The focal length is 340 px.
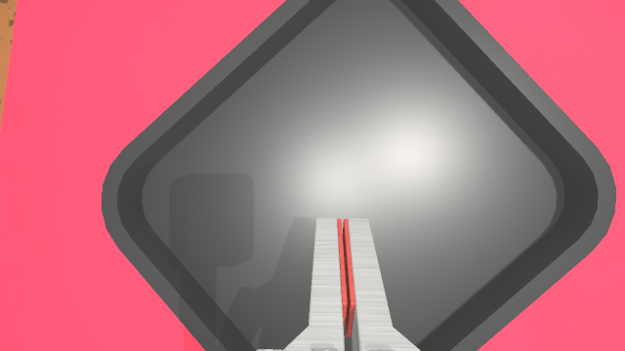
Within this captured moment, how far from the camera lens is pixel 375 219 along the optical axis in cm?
17.9

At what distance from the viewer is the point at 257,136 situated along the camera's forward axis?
182 millimetres

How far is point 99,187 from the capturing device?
0.620 ft

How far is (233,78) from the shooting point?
6.64 inches

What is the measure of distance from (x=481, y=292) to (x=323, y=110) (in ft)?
0.402

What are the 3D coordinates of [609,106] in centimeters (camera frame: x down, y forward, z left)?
(-3.5, 17.7, -15.3)

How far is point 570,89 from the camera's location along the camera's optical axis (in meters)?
0.178

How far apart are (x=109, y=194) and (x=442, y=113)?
16.9cm

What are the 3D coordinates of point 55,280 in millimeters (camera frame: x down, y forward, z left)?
(58, 189, 142)

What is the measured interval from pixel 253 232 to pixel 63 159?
4.46 inches

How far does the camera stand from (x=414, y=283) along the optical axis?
6.98 inches

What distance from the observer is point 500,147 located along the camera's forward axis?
17.6 centimetres

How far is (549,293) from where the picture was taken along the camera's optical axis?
177 millimetres

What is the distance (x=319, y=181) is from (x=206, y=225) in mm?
65
